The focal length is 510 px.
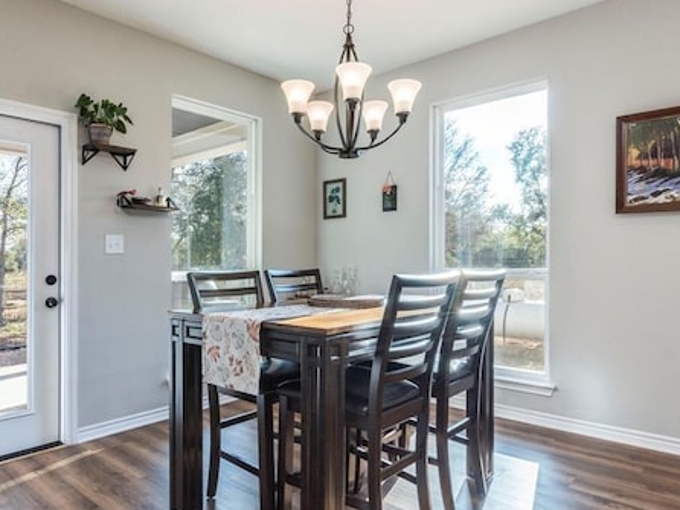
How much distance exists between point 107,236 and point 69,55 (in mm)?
1086

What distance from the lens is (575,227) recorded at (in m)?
3.30

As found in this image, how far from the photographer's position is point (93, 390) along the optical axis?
119 inches

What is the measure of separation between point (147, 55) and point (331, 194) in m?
1.86

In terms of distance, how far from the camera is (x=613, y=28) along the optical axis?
3.16 metres

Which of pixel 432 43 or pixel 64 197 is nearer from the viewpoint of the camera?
pixel 64 197

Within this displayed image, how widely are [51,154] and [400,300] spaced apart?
2328mm

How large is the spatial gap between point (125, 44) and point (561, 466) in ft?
11.6

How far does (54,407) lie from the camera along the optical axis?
288 centimetres

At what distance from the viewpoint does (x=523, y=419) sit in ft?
11.4

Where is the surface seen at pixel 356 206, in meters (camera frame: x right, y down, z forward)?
(0.12, -0.41, 4.34)

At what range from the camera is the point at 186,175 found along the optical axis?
3.69 metres

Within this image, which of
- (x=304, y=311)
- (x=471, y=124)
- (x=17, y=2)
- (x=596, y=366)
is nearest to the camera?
(x=304, y=311)

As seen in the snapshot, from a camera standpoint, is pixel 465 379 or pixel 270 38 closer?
pixel 465 379

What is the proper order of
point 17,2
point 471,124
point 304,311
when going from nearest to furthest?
point 304,311, point 17,2, point 471,124

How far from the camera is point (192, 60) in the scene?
11.9 ft

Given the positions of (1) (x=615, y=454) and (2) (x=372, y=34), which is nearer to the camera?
(1) (x=615, y=454)

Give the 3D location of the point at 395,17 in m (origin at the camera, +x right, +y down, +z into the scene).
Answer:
(0.34, -1.48, 3.25)

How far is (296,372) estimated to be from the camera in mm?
2101

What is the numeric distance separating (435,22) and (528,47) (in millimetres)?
648

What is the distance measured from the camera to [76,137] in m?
2.94

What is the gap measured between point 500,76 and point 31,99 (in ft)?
9.64

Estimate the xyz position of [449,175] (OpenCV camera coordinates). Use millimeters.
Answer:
(800, -589, 3910)
